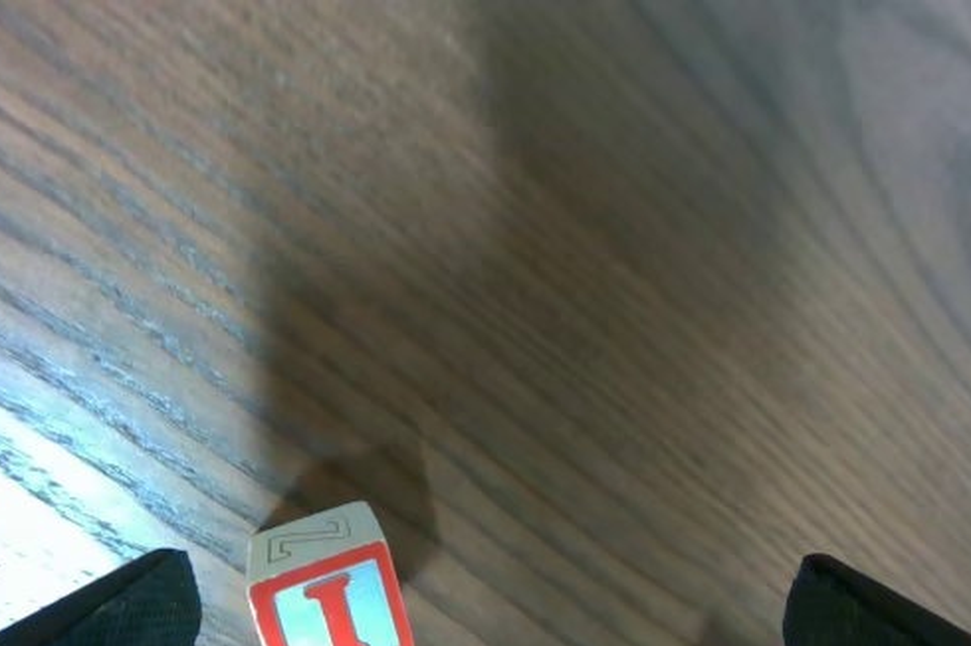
To line the gripper up with the block at x=325, y=595, it needs to move 0.033 meters left.
The block at x=325, y=595 sits 0.136 meters from the camera.
